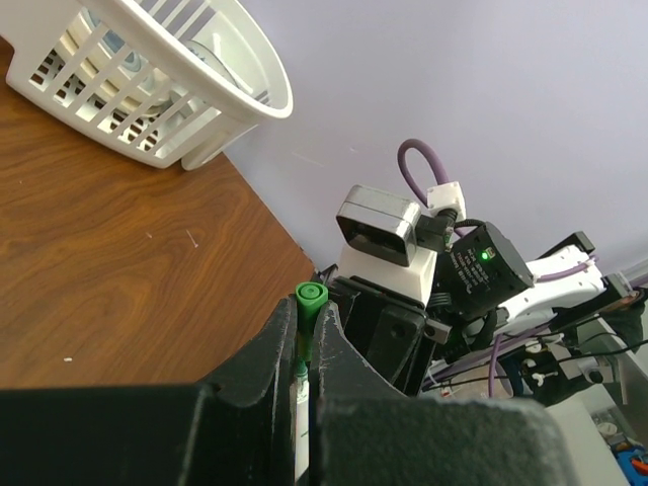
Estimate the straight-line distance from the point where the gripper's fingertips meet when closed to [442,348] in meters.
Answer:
0.228

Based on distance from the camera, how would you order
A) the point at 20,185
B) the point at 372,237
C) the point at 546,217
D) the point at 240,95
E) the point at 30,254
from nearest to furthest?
the point at 372,237 < the point at 30,254 < the point at 20,185 < the point at 240,95 < the point at 546,217

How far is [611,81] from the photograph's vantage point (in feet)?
1.875

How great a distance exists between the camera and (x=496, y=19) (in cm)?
57.0

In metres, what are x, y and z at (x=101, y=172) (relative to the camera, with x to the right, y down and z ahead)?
(-0.240, -0.077, 0.411)

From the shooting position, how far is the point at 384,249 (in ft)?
0.739

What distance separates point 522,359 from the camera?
1332 millimetres

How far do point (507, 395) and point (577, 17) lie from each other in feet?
2.445

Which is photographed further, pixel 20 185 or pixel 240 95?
pixel 240 95

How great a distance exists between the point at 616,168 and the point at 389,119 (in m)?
0.366

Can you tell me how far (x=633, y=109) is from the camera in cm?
58.0

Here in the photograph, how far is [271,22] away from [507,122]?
0.411 meters

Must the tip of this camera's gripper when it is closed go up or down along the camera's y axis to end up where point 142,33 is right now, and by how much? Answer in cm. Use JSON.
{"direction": "up", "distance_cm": 20.2}

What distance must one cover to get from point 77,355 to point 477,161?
1.992ft

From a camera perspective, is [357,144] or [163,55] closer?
[163,55]

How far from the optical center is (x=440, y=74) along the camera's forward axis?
2.014 feet

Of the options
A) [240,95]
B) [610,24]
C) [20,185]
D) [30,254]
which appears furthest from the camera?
[610,24]

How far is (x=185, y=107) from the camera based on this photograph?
0.430 meters

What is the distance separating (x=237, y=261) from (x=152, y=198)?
134 millimetres

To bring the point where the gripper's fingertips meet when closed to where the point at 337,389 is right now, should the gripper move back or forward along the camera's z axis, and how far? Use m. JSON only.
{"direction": "back", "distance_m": 0.075}

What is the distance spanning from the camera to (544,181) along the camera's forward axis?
64.6 cm

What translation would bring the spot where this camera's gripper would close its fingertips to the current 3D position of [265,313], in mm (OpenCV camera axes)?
(-77, 63, 370)

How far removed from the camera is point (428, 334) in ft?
0.741

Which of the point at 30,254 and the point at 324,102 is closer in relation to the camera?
the point at 30,254

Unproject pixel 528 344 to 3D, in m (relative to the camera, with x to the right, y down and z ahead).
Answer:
(0.378, 0.188, 0.751)

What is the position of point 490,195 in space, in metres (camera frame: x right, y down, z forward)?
(0.273, -0.086, 0.672)

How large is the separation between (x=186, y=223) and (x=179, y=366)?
18.8 centimetres
